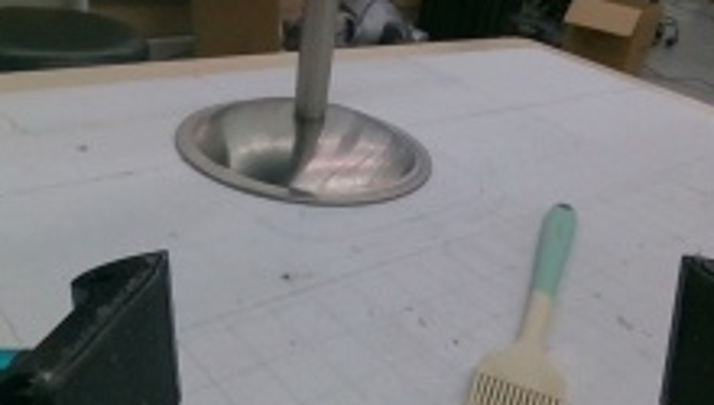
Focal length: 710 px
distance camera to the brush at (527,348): 26.7 cm.
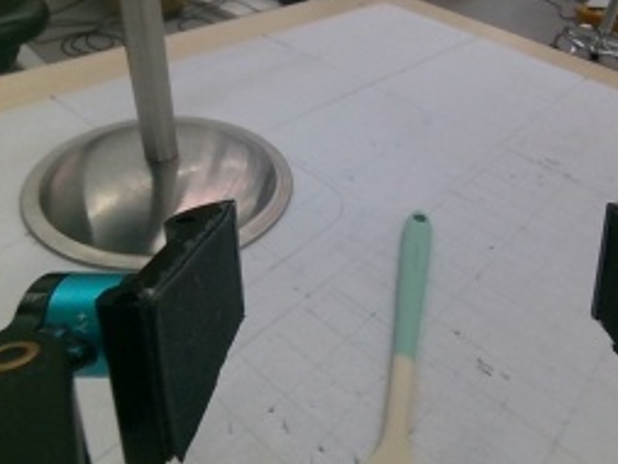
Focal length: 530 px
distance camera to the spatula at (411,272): 27.3 cm.
